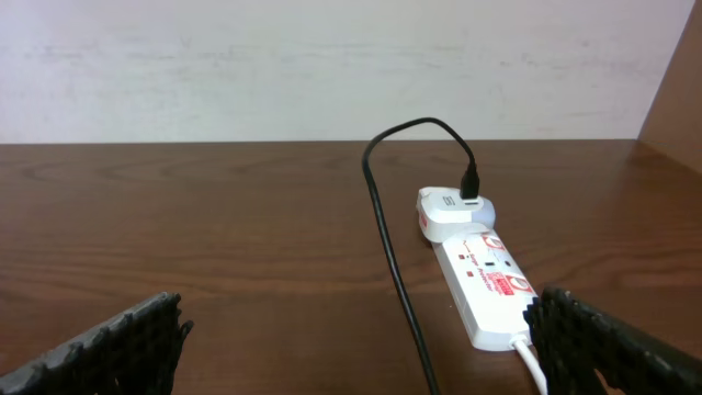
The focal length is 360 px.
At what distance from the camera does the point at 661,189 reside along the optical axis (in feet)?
1.55

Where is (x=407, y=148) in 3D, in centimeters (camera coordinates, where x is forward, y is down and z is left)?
(58.2, -7.7, -9.8)

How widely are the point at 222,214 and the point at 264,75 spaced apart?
9.69 inches

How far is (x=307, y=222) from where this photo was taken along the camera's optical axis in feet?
1.35

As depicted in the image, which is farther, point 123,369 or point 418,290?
point 418,290

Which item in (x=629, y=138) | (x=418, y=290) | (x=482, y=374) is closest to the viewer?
(x=482, y=374)

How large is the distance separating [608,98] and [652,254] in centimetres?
34.9

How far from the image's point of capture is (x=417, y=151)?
56.9cm

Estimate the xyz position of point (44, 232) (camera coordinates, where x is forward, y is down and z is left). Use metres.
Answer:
(0.400, 0.041, 0.345)

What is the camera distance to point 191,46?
0.52m

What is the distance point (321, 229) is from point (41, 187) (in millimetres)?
409

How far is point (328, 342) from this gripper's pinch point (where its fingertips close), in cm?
19.8

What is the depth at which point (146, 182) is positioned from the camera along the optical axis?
494 mm

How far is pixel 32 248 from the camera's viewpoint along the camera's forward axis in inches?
14.79

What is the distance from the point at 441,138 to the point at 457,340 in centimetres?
40.6

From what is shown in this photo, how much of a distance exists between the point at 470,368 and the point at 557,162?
1.330 ft

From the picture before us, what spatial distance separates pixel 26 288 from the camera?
32.8 cm

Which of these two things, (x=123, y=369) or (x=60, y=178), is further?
(x=60, y=178)

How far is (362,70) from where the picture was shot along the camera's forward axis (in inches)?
22.06

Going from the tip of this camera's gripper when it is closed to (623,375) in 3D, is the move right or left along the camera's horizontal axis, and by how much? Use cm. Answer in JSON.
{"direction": "right", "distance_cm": 4.9}

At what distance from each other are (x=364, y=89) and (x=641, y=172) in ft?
1.40

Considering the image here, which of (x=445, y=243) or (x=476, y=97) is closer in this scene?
(x=445, y=243)

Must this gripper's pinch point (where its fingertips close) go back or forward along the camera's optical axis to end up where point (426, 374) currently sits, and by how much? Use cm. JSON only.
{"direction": "forward", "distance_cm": 15.7}

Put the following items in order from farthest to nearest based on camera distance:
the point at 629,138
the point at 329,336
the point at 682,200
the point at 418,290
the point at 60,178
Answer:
the point at 629,138, the point at 60,178, the point at 682,200, the point at 418,290, the point at 329,336

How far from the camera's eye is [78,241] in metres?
0.38

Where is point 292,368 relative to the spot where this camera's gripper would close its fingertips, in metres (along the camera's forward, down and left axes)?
(0.163, 0.090, 0.040)

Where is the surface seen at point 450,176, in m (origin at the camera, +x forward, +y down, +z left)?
(0.499, -0.028, -0.144)
